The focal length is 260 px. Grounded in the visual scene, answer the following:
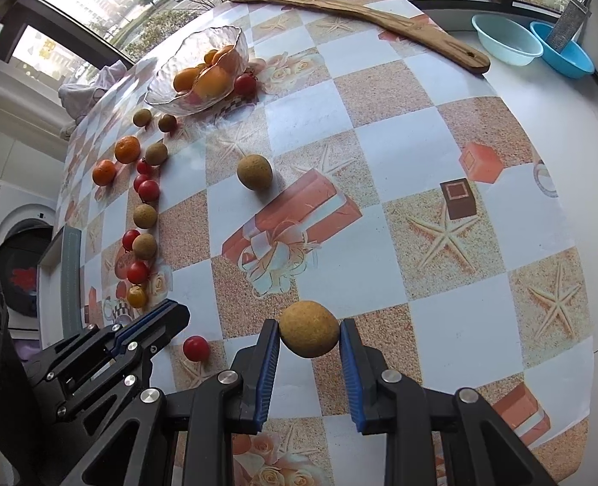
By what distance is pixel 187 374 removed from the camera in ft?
0.610

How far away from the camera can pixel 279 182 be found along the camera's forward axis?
0.191 meters

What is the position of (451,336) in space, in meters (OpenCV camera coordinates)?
(0.087, 0.052, 0.125)

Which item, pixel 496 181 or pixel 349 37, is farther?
pixel 349 37

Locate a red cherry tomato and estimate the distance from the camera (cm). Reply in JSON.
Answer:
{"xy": [196, 348], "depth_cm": 17.3}

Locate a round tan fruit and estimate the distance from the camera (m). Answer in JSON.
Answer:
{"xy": [309, 328], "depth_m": 0.107}

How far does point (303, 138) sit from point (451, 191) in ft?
0.376

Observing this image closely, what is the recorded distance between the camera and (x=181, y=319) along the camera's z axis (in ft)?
0.509

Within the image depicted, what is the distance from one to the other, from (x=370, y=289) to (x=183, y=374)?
17.0 cm

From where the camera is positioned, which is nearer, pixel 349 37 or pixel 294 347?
pixel 294 347

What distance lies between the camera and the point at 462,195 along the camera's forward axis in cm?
13.9

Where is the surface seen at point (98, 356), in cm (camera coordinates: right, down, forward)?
(-13.5, 7.2, 12.4)

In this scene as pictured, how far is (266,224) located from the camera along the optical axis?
0.186 m

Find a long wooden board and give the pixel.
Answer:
[357, 7]

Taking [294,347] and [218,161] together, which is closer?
[294,347]

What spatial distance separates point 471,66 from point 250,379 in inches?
10.02

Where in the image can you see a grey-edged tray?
(70, 278)

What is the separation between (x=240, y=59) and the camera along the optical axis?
204 mm

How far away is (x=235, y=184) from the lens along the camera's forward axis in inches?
8.10

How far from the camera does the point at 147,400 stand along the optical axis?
6.0cm

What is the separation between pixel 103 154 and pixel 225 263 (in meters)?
0.366
